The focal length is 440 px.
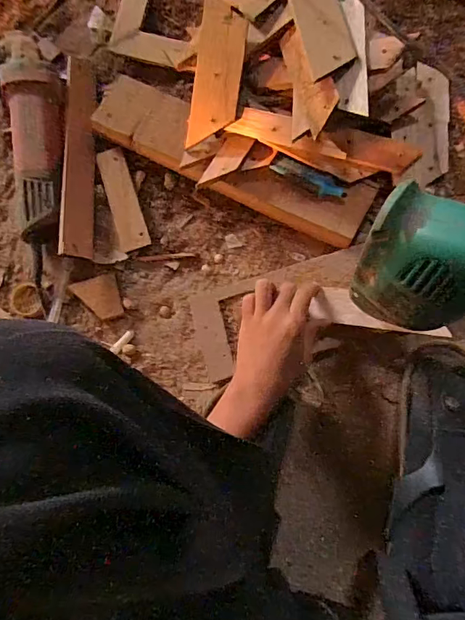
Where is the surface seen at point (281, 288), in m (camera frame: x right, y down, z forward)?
(0.051, -0.022, 0.459)

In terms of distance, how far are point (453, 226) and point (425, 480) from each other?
282 millimetres

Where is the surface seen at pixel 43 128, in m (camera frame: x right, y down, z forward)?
(-0.224, -0.215, 0.532)

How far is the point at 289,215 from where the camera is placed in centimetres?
51.1

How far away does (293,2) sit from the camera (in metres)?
0.468

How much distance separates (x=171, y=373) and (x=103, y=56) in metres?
0.427

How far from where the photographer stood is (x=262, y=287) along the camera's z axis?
44.7 centimetres

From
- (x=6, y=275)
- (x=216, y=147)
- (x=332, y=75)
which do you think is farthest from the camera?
(x=6, y=275)

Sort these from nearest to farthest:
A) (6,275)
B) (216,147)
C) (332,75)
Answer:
(332,75) < (216,147) < (6,275)

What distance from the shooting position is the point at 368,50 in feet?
1.521

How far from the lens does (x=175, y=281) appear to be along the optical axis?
0.537m

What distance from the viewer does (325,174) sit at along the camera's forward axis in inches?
19.34

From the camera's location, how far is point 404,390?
0.476 meters

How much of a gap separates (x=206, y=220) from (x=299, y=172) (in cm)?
12.7

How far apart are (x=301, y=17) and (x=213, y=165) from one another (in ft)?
0.561

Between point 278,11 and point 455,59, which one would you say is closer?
point 278,11

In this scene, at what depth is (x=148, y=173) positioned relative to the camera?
0.556m

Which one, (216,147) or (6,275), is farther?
(6,275)

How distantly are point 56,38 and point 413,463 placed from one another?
67.9 centimetres

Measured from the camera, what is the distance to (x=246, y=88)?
1.569ft

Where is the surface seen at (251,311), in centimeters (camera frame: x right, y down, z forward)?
(1.9, 0.2, 45.3)

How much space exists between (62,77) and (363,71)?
0.374 metres
